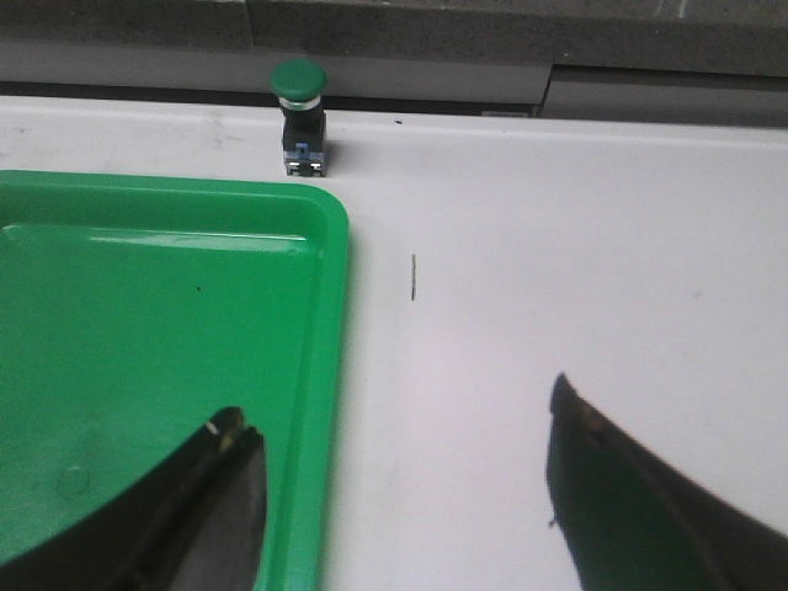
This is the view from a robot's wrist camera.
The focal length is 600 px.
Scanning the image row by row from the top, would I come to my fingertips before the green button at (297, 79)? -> No.
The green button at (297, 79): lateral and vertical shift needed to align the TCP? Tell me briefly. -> Move 0.066 meters left and 0.055 meters up.
